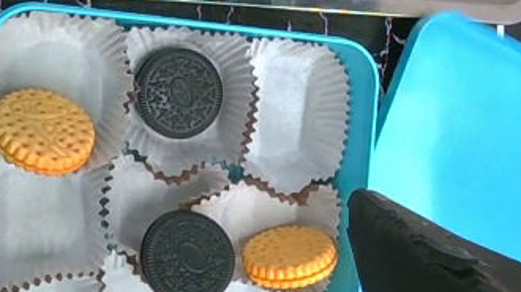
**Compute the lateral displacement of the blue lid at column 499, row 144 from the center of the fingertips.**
The lateral shift required before the jaws line up with the blue lid at column 499, row 144 is 20.3 cm to the right.

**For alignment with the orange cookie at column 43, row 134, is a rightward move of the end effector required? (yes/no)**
no

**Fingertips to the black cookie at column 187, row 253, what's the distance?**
Measured from the fingertips, the black cookie at column 187, row 253 is 15.1 cm away.

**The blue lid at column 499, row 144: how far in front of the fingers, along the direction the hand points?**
Projected onto the approach axis, the distance from the fingertips to the blue lid at column 499, row 144 comes to 16.2 cm.

